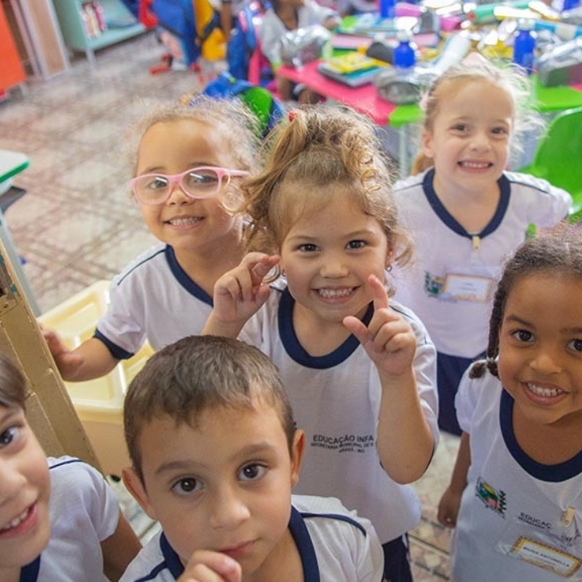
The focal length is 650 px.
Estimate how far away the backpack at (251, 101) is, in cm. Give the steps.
Edges: (213, 79), (277, 122)
Real size ≈ 25.9 cm
Size in the image = √((277 − 213)² + (122 − 79)²) = 77 px
Depth = focal length × real size / size in the image = 650 × 25.9 / 77 = 218.6 cm
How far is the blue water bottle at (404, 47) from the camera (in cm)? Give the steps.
Edges: (404, 30), (404, 68)
Real size ≈ 18.3 cm
Size in the image = 68 − 30 = 38 px
Depth = focal length × real size / size in the image = 650 × 18.3 / 38 = 313.0 cm
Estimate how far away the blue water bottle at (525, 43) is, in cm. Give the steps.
Edges: (528, 20), (525, 72)
Real size ≈ 24.3 cm
Size in the image = √((528 − 525)² + (72 − 20)²) = 52 px
Depth = focal length × real size / size in the image = 650 × 24.3 / 52 = 303.8 cm
